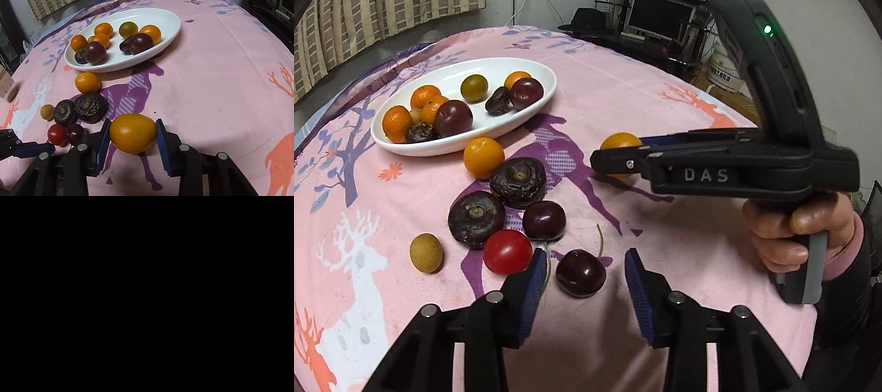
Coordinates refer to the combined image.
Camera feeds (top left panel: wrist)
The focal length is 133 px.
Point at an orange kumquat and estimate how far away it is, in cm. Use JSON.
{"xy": [132, 133], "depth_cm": 9.7}
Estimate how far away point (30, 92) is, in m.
0.268
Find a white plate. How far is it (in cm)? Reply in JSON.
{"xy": [167, 17], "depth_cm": 27.0}
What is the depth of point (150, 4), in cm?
42.6
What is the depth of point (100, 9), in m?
0.509
